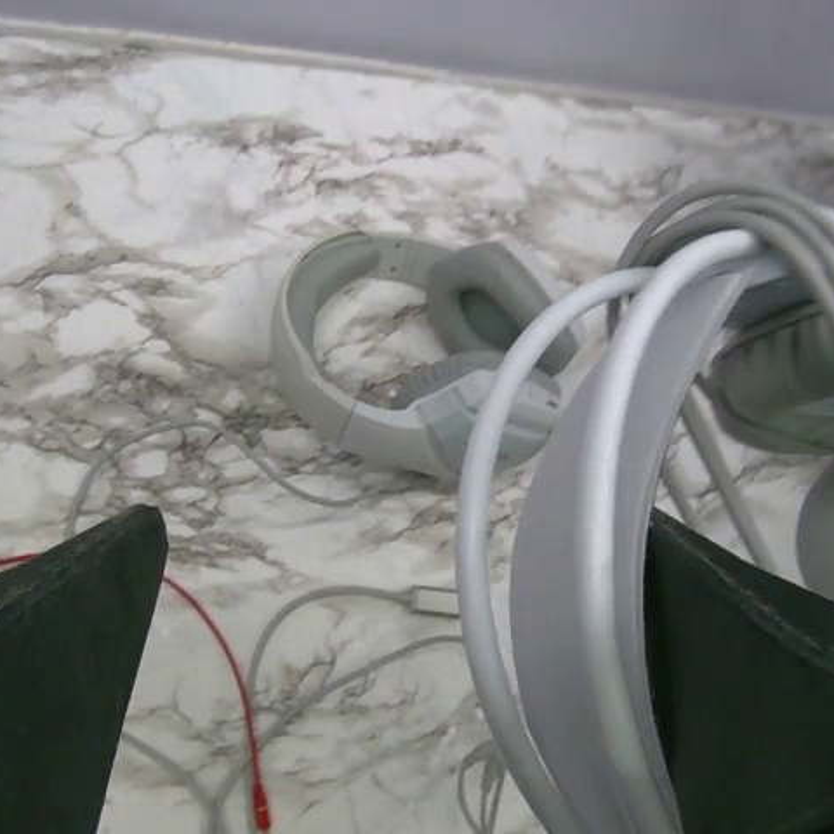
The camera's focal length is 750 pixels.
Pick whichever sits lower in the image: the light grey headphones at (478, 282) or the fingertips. The fingertips are lower in the image.
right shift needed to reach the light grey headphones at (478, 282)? yes
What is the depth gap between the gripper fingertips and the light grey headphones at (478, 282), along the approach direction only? The axial distance from the jaws to the light grey headphones at (478, 282) is 12.6 in.
